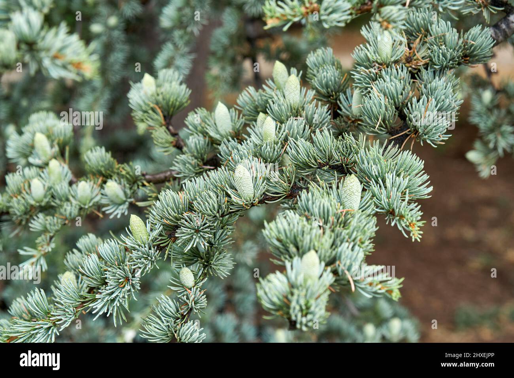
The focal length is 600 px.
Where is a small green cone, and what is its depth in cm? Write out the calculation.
Position in the image: (243, 182)
Opposite edges: (238, 164), (248, 200)
Span in pixels = sqrt((248 - 238)^2 + (200 - 164)^2) = 37 px
True span ≈ 3.8 cm
Depth = focal length * true span / span in pixels = 600 * 3.8 / 37 = 61.6 cm
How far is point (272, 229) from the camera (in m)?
0.578
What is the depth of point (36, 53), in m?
0.742
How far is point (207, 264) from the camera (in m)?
0.651
